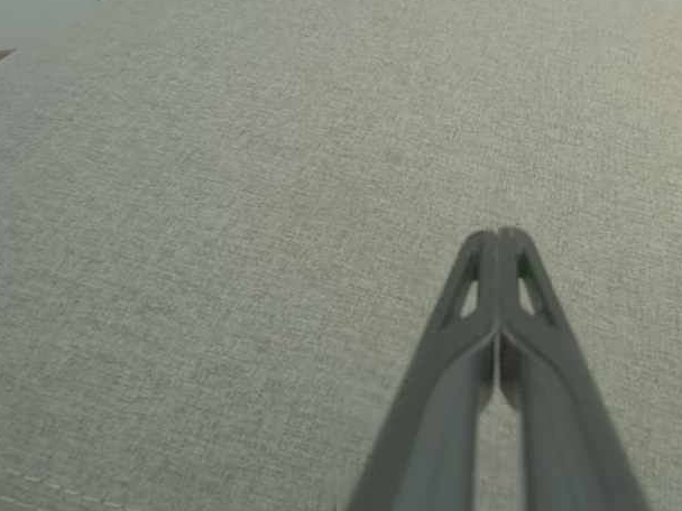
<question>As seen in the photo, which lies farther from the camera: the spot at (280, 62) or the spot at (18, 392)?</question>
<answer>The spot at (280, 62), by depth.</answer>
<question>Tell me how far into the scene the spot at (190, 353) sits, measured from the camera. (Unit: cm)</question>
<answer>Maybe 19.6 centimetres.</answer>
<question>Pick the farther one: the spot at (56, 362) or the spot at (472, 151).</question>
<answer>The spot at (472, 151), it's more distant.</answer>
